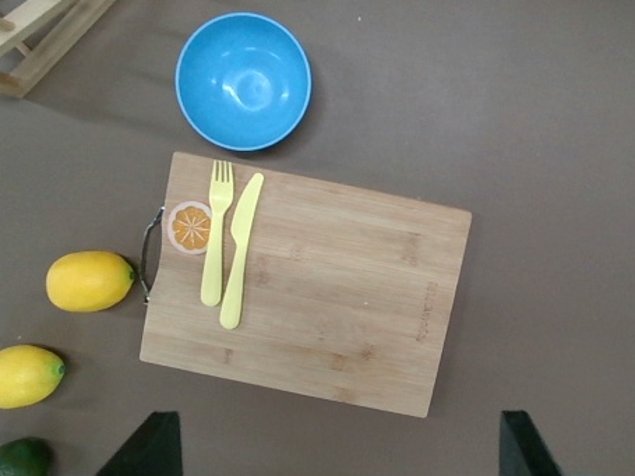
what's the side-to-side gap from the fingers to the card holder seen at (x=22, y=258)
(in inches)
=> not visible
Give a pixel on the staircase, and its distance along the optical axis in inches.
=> not in frame
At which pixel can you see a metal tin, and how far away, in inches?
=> not in this picture
